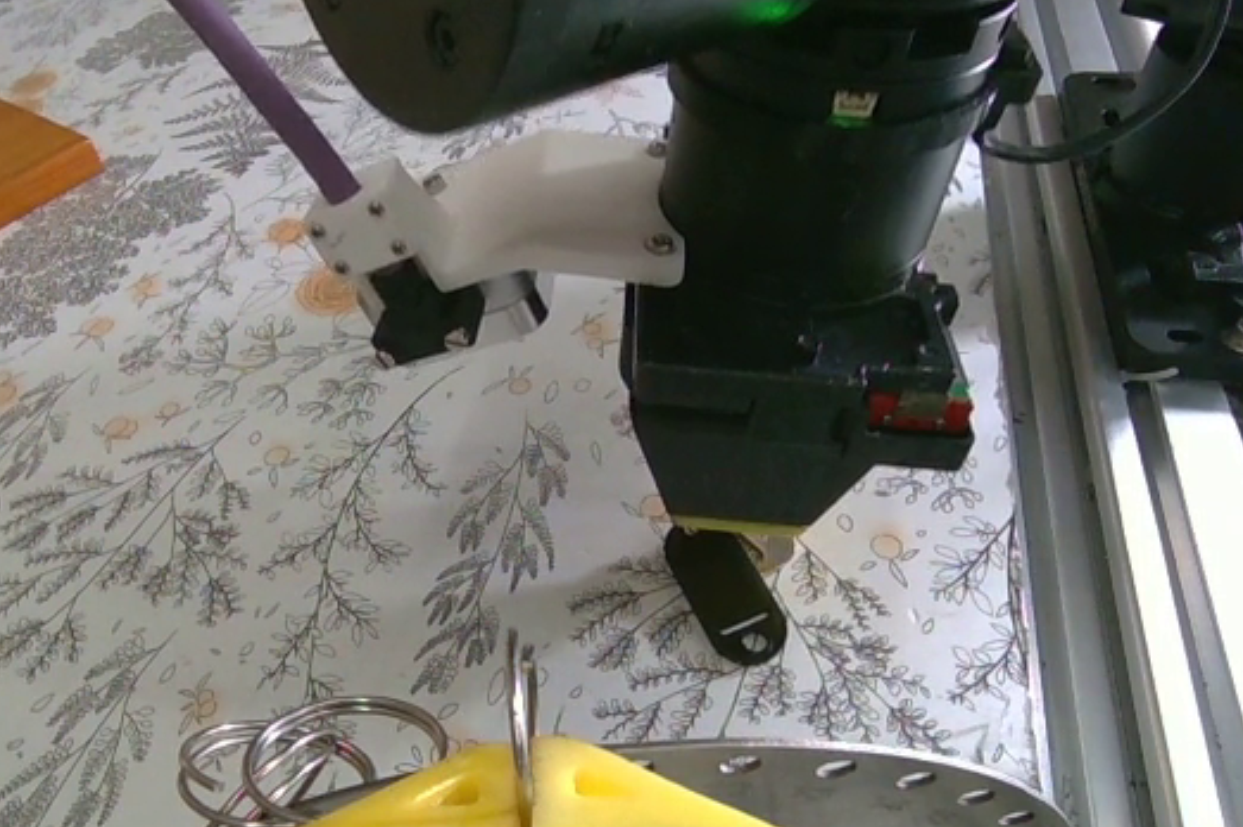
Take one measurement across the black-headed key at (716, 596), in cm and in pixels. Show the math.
Actual size ≈ 2.1 cm
Endpoints: (691, 610), (758, 574)
Size in the image = √((758 − 691)² + (610 − 574)²) = 76 px
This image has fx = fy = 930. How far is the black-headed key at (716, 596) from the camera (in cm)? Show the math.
Distance = focal length × actual size / size in the image = 930 × 2.1 / 76 = 25.7 cm
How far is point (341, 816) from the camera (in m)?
0.08
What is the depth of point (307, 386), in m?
0.35
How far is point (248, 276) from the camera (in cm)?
40.3
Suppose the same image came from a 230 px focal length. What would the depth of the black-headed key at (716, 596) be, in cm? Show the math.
Distance = focal length × actual size / size in the image = 230 × 2.1 / 76 = 6.4 cm
